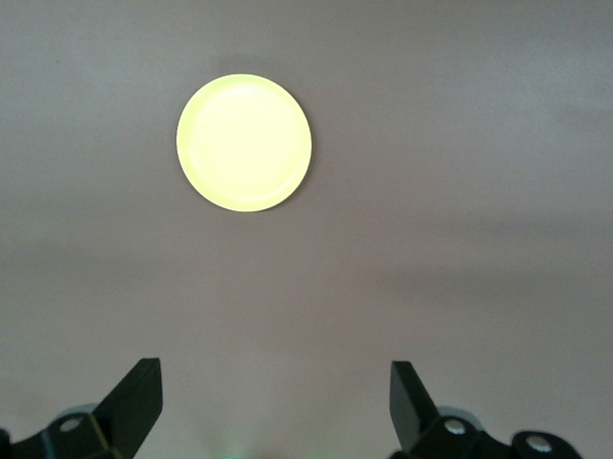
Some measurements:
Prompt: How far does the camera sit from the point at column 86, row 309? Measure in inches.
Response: 24.4

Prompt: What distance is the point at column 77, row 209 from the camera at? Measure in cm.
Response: 58.0

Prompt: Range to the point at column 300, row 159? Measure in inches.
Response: 21.3

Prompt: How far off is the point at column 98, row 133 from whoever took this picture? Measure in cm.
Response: 55.1

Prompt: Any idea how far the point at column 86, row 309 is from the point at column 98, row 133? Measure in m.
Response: 0.280

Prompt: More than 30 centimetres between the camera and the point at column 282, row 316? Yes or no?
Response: yes

